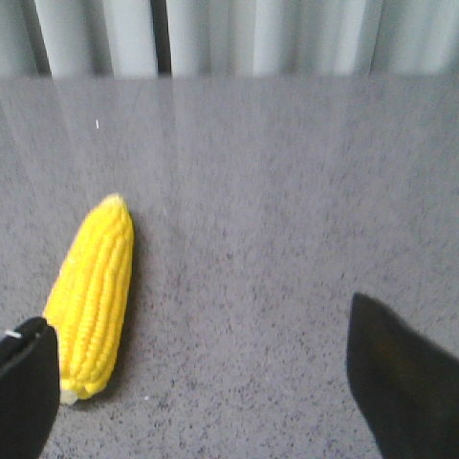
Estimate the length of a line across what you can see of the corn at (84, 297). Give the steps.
Actual size ≈ 4.9 cm
Opposite edges: (51, 292), (125, 305)
Size in pixels = √((125 − 51)² + (305 − 292)²) = 75 px
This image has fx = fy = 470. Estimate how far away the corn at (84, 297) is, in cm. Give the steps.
Distance = focal length × actual size ÷ size in pixels = 470 × 4.9 ÷ 75 = 30.7 cm
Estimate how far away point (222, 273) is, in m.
0.370
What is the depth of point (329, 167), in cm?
47.2
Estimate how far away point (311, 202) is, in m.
0.431
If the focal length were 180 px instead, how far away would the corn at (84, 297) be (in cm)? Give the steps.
Distance = focal length × actual size ÷ size in pixels = 180 × 4.9 ÷ 75 = 11.8 cm
